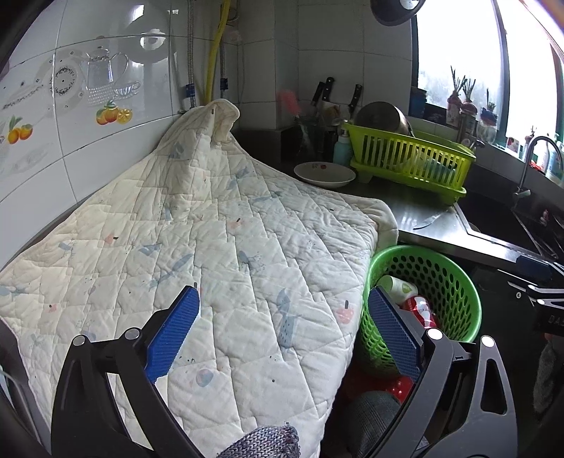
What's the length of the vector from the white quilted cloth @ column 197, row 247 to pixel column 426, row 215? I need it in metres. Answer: 0.549 metres
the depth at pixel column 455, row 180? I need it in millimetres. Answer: 489 millimetres
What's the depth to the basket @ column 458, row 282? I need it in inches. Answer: 14.0 inches
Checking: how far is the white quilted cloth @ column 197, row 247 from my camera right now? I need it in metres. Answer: 0.372 metres
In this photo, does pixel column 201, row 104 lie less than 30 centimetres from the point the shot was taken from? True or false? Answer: false
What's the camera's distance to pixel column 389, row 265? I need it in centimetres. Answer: 44.0 centimetres
